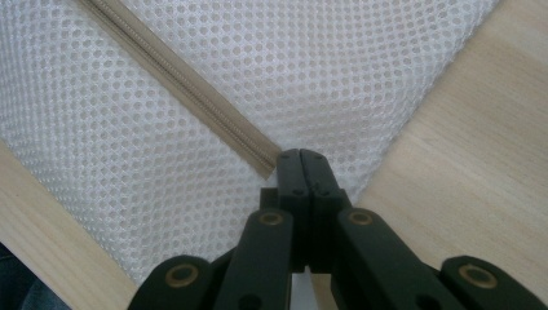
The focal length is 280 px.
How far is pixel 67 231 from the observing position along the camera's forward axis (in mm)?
126

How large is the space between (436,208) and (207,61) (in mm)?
108

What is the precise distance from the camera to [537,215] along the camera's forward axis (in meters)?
0.104

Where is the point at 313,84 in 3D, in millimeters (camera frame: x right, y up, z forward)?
(16, 27, 110)

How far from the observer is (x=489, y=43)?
110mm

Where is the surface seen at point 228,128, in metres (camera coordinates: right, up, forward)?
(-0.019, 0.011, 0.115)

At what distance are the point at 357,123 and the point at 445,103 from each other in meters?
0.036

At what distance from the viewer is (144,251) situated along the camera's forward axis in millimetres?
109

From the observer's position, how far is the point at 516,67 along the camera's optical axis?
0.109 m

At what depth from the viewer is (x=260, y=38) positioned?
0.116m

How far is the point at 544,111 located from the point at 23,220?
0.738ft

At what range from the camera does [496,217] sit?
105mm

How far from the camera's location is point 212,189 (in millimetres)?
113

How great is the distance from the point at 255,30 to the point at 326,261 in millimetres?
94

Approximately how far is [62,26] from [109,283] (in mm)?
111

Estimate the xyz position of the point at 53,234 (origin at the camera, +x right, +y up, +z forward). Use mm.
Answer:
(-100, -36, 127)

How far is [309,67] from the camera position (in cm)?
11.3
